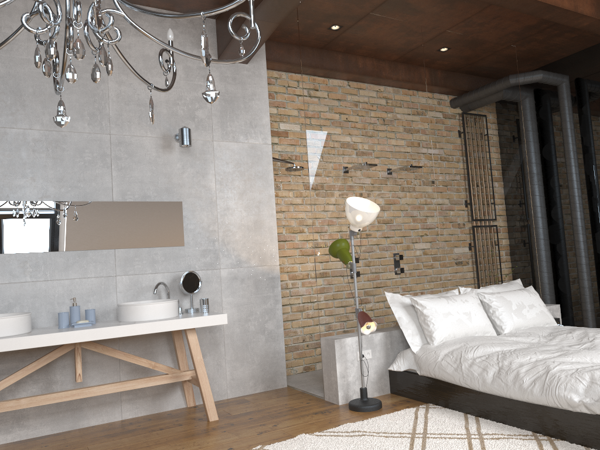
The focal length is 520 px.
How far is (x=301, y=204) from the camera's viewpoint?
215 inches

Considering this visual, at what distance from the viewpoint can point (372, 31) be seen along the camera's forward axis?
4794 millimetres

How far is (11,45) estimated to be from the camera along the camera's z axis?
3.86 metres

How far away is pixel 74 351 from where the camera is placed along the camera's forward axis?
3867 mm

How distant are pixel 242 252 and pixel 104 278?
1.17 m

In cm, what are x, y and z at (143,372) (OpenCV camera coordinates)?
(-123, 117, 410)

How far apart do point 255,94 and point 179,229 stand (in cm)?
147

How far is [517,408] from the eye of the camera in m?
3.18

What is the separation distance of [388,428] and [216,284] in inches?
74.7

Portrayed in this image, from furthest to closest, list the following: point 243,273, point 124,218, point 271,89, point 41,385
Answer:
point 271,89 > point 243,273 > point 124,218 > point 41,385

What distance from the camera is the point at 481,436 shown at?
3.08 m

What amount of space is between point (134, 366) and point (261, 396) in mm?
1083

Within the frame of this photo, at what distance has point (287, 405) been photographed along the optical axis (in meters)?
4.08

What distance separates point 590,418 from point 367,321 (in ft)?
4.91

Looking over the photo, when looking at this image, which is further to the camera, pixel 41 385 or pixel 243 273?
pixel 243 273

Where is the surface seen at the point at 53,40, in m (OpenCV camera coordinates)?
(-0.91, -0.68, 1.91)

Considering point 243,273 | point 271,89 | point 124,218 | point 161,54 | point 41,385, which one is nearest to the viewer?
point 161,54

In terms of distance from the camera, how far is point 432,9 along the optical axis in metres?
4.81

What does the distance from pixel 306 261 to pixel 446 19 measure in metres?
2.76

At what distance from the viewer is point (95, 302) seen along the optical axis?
3.97 meters

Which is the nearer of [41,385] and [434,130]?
[41,385]

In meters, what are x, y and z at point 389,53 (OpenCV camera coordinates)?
(0.84, -1.61, 4.88)

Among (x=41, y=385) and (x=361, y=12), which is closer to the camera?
(x=41, y=385)
